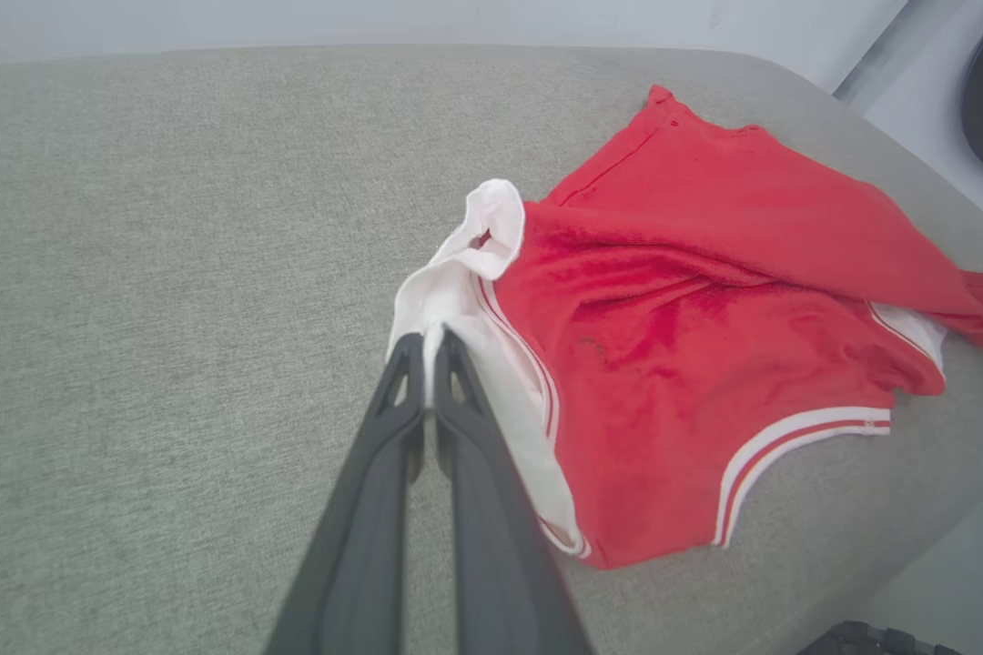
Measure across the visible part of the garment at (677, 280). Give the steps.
Actual span ~ 20.7 cm
Endpoints: (590, 160), (799, 446)
Apparent span = sqrt((799 - 590)**2 + (446 - 160)**2) = 354 px
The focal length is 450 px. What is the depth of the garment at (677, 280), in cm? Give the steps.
Distance = focal length * actual span / apparent span = 450 * 20.7 / 354 = 26.3 cm
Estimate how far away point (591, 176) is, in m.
0.295
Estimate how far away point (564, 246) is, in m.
0.246
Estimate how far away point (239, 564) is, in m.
0.154
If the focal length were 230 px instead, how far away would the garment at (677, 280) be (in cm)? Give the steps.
Distance = focal length * actual span / apparent span = 230 * 20.7 / 354 = 13.4 cm
